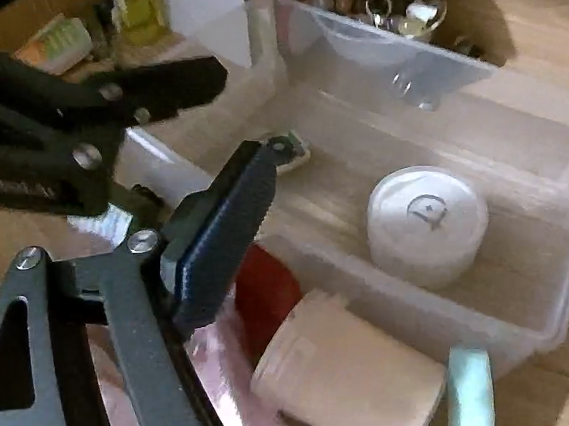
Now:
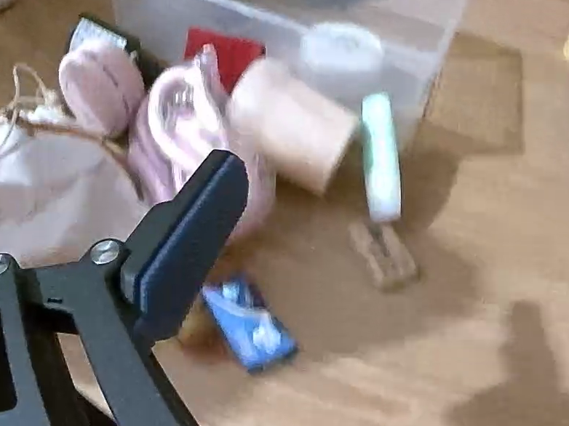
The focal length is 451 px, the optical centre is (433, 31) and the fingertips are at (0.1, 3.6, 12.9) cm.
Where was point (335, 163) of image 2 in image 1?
out of view
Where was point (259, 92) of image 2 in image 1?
[303, 364]
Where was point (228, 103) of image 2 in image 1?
[255, 379]
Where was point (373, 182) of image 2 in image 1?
out of view
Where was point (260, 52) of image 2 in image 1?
[304, 290]
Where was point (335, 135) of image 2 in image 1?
[410, 419]
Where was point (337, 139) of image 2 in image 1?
[413, 423]
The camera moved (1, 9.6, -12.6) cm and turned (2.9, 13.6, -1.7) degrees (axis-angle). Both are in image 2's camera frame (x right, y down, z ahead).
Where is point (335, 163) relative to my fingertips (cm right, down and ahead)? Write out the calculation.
In image 1: out of view, so can't triangulate
Depth ≈ 23.1 cm
Right of the camera ≈ -5.3 cm
Down from the camera ≈ 7.1 cm
From the fingertips = (right, down, depth) - fingertips = (-5.3, 7.1, 23.1) - (0.1, 3.6, 12.9) = (-5.4, 3.5, 10.2) cm
If I closed now, would that point be between the fingertips? no
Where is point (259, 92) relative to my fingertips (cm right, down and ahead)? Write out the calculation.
In image 1: (303, 364)
Lens distortion: too large to triangulate
Depth ≈ 23.0 cm
Right of the camera ≈ -9.4 cm
Down from the camera ≈ 3.3 cm
From the fingertips = (right, down, depth) - fingertips = (-9.4, 3.3, 23.0) - (0.1, 3.6, 12.9) = (-9.5, -0.3, 10.1) cm
If I closed now, would that point be between the fingertips? no
